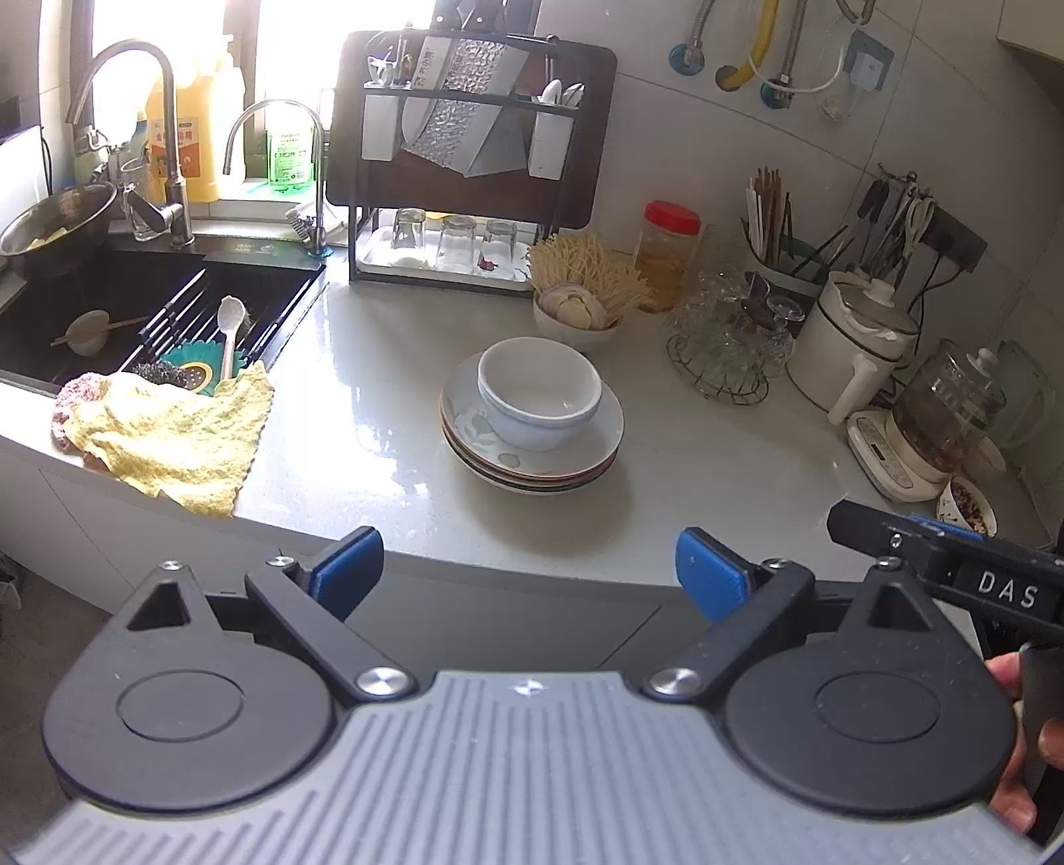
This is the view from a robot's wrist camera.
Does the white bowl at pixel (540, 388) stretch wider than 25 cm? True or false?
False
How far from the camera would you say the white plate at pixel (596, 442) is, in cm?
48.6
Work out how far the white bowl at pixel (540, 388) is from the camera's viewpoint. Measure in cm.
52.0
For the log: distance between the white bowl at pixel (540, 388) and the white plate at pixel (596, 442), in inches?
3.3
